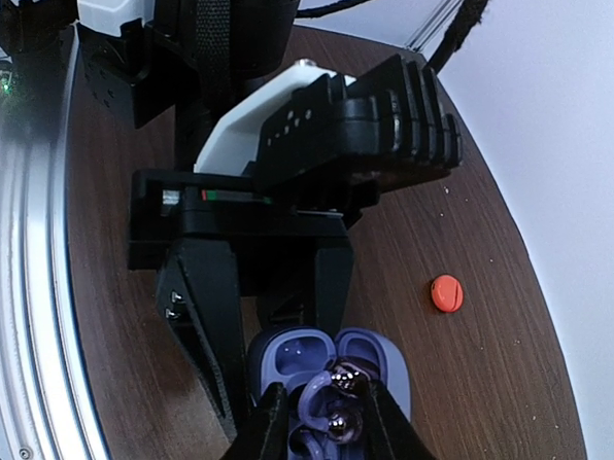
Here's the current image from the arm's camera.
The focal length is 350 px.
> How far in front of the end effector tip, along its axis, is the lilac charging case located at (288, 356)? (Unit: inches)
0.6 inches.
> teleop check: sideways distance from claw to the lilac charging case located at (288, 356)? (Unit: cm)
Left 1.2 centimetres.
